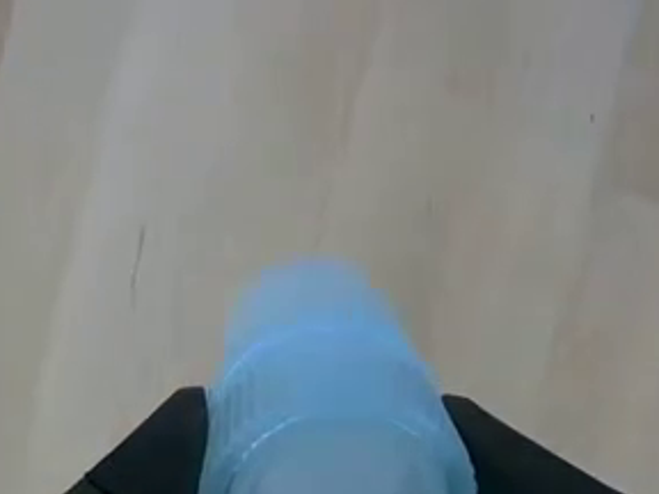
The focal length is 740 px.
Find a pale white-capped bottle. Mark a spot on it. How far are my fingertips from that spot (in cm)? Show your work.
Where the fingertips would meet: pixel (336, 434), depth ≈ 11.0 cm
Pale white-capped bottle: pixel (326, 453), depth ≈ 8.5 cm
Forward = object depth − fingertip depth = 8.5 − 11.0 = -2.5 cm
Right of the fingertips ≈ -0.3 cm
Down from the fingertips ≈ -0.2 cm
Straight-line distance = √(forward² + right² + down²) = √((-2.5)² + (-0.3)² + (-0.2)²) = 2.5 cm
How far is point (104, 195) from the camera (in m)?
0.29
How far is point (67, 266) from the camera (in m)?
0.29
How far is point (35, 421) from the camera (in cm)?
29.3
